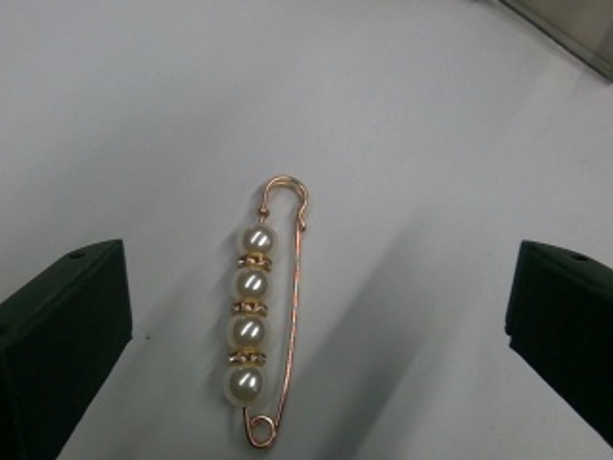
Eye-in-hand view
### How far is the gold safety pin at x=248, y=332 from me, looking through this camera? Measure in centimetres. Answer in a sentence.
Relative to the camera, the gold safety pin at x=248, y=332 sits at a depth of 11.4 cm.

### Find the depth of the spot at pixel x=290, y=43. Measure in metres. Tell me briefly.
The depth of the spot at pixel x=290, y=43 is 0.158 m.

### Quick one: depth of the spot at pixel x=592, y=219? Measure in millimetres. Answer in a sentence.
From the viewpoint of this photo, the spot at pixel x=592, y=219 is 157 mm away.

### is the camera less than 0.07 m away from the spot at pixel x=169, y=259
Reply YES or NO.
NO

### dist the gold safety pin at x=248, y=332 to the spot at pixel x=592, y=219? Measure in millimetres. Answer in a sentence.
In the real scene, the gold safety pin at x=248, y=332 and the spot at pixel x=592, y=219 are separated by 131 mm, point to point.

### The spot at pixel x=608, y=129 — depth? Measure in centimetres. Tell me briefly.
The depth of the spot at pixel x=608, y=129 is 17.3 cm.

